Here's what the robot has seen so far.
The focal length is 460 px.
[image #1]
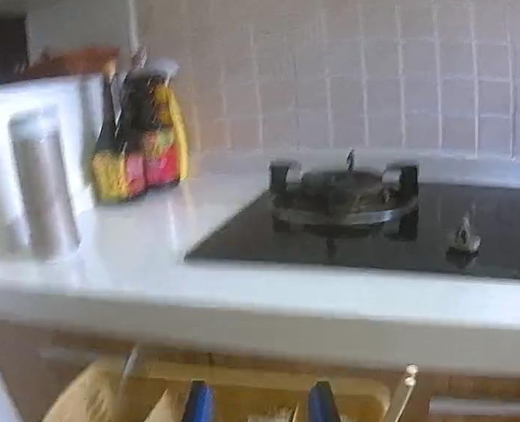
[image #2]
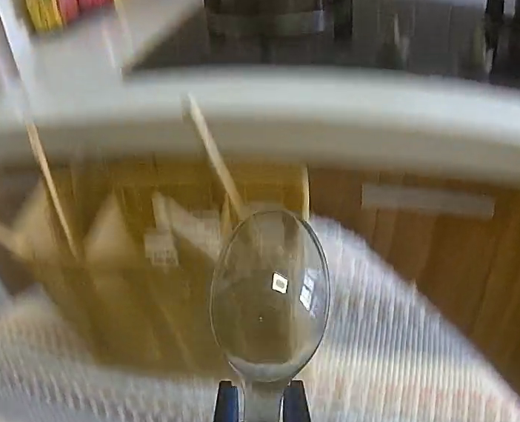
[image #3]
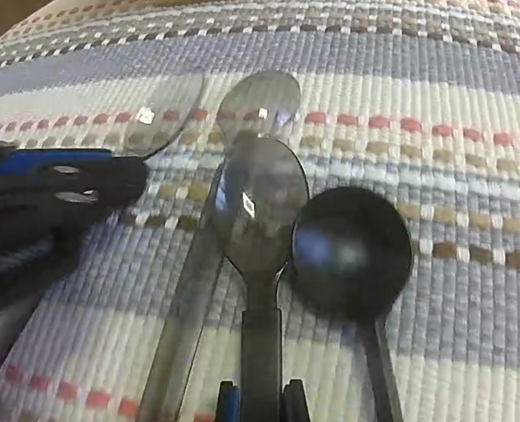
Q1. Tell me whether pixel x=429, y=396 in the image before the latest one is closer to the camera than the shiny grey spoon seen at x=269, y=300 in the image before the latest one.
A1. Nope

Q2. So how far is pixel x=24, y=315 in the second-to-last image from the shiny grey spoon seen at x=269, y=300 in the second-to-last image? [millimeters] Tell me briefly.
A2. Somewhere around 380 mm.

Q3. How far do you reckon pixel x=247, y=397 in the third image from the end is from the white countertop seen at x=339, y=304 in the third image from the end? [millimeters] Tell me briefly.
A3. Close to 163 mm.

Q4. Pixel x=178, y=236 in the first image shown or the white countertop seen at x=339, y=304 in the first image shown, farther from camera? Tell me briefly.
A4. The farther one is pixel x=178, y=236 in the first image shown.

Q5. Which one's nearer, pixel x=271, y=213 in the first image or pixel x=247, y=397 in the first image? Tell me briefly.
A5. Going with pixel x=247, y=397 in the first image.

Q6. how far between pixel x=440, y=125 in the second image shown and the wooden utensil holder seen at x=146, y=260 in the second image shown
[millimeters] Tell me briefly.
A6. Around 288 mm.

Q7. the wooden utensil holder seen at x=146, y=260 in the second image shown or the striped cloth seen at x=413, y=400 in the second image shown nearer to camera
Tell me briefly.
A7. I'd say the wooden utensil holder.

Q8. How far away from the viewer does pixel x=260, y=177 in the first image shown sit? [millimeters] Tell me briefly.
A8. Depth: 940 mm.

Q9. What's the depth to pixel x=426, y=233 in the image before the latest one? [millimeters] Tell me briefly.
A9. It's roughly 492 mm from the lens.

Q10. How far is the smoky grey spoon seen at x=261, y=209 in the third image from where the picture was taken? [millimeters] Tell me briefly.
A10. About 159 mm from the camera.

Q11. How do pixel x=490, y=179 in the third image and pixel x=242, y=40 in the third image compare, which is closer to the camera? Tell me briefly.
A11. That would be pixel x=490, y=179 in the third image.

